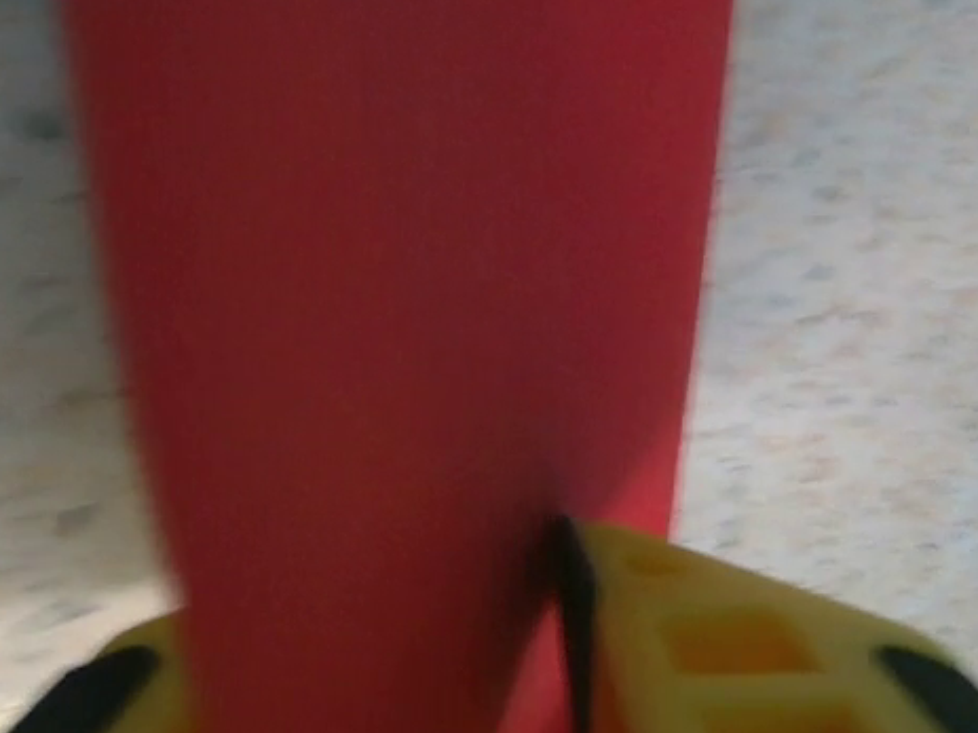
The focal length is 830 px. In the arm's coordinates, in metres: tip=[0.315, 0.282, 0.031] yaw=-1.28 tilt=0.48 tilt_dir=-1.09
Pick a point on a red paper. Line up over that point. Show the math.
Red paper: pixel (400, 121)
Spot straight below the gripper: (481, 521)
Gap right in the picture ≈ -0.006 m
Gap up in the picture ≈ 0.049 m
Picture right, in the arm's axes = (cos(yaw), sin(yaw)) = (cos(-1.28), sin(-1.28)) = (0.287, -0.958)
Picture up, in the arm's axes = (-sin(yaw), cos(yaw)) = (0.958, 0.287)
Move = gap right · picture right + gap up · picture up = -0.006 · (0.287, -0.958) + 0.049 · (0.958, 0.287) = (0.045, 0.020) m
New position = tip + move = (0.315, 0.282) + (0.045, 0.020) = (0.360, 0.302) m
Length of the move = √(0.045² + 0.020²) = 0.049 m
Lined up before moving (within 0.02 m)? 0.049 ≥ 0.02, so no
